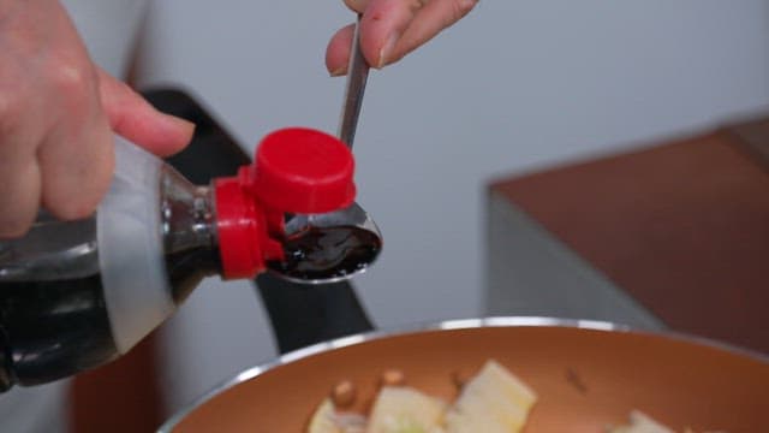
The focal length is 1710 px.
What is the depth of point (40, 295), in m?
0.56
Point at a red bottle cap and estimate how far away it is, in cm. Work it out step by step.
Location: (278, 195)
Opposite edges: (220, 254), (337, 138)
Apparent span = sqrt((337 - 220)^2 + (254 - 138)^2) = 165 px
True span: about 5.2 cm
Distance from the camera = focal length * true span / apparent span = 1710 * 5.2 / 165 = 53.9 cm
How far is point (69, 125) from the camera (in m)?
0.52
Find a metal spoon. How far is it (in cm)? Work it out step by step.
Location: (340, 227)
Opposite edges: (321, 283), (359, 16)
Apparent span = sqrt((359 - 321)^2 + (283 - 16)^2) = 270 px
True span: about 9.2 cm
Distance from the camera = focal length * true span / apparent span = 1710 * 9.2 / 270 = 58.3 cm
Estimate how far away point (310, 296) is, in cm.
72.2
